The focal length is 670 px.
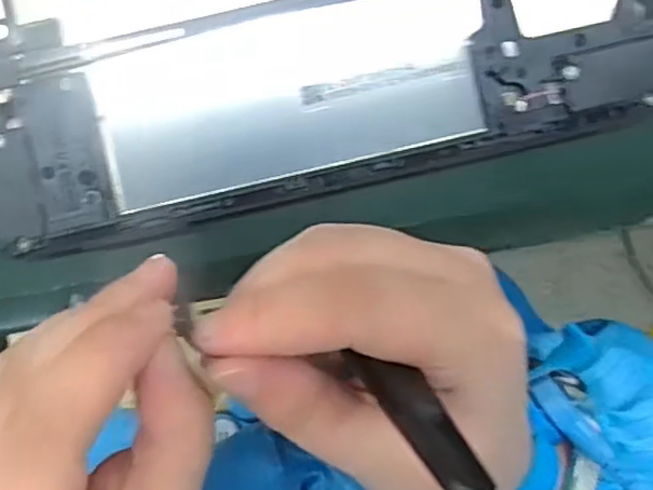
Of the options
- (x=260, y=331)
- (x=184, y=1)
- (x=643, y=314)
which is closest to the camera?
(x=260, y=331)

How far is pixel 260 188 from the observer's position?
23.4 cm

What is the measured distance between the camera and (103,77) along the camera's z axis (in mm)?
218

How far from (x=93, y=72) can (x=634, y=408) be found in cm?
21.6

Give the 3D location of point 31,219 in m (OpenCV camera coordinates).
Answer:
(-0.101, -0.008, 0.219)

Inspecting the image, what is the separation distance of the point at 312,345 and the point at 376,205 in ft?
0.36

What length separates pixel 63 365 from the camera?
14.2cm

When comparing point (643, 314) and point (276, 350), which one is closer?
point (276, 350)

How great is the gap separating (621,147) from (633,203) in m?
0.02

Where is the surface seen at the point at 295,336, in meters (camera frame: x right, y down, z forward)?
(-0.008, 0.020, 0.156)

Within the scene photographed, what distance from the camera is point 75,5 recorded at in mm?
211

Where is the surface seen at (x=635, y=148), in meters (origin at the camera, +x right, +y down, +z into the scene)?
(0.113, -0.038, 0.271)

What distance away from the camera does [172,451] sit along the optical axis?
0.16 m

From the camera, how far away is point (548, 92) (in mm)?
249

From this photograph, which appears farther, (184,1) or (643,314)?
(643,314)

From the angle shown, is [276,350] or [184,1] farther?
[184,1]

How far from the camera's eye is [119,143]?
0.732 feet

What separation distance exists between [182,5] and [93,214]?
0.256 feet

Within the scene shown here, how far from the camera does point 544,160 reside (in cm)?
26.3

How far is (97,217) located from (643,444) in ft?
0.64

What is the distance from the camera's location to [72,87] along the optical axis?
215 mm

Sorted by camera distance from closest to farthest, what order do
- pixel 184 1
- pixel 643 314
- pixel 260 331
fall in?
pixel 260 331 → pixel 184 1 → pixel 643 314

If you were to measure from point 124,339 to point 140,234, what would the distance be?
8.8cm
